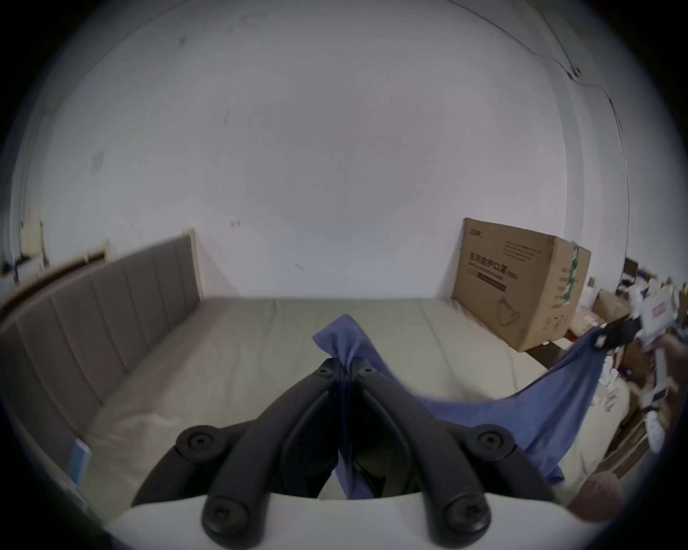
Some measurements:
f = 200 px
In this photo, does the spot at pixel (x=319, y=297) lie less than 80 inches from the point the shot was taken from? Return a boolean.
true

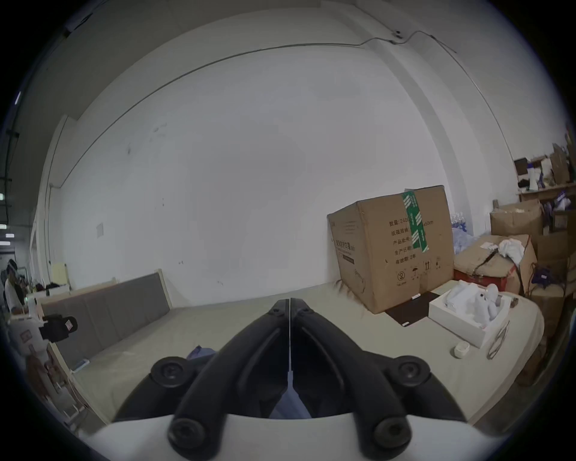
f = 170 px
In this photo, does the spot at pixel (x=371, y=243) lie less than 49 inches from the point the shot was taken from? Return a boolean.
true

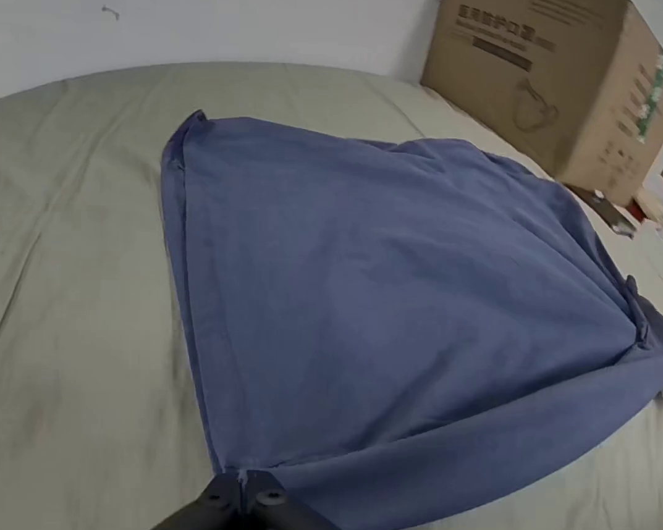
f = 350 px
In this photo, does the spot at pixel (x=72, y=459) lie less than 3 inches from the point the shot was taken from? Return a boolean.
false

